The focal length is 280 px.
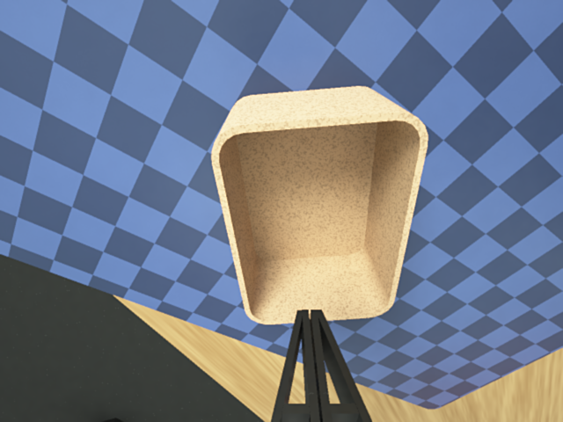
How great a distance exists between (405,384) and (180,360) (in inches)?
74.23

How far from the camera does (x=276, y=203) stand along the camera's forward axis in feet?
0.576

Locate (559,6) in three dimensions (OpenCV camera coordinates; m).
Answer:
(0.124, -0.091, 0.127)

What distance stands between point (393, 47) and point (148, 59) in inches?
4.57

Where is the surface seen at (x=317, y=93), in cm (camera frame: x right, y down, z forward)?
(1.7, -5.6, 13.5)

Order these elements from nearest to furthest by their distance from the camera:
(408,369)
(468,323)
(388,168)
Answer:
(388,168) < (468,323) < (408,369)

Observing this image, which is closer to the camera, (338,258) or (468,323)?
(338,258)

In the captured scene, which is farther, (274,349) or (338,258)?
(274,349)

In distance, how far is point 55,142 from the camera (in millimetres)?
155

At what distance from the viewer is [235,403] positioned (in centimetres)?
216.9

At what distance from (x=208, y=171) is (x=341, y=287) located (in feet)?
0.351

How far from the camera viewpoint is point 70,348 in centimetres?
173.2

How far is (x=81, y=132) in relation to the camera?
152 mm

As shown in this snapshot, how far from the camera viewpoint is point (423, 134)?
10.3 cm

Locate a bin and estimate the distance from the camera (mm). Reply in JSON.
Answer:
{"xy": [318, 200], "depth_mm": 175}

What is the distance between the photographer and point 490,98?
0.483 ft

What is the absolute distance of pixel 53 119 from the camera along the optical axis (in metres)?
0.148

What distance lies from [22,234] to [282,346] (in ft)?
0.718
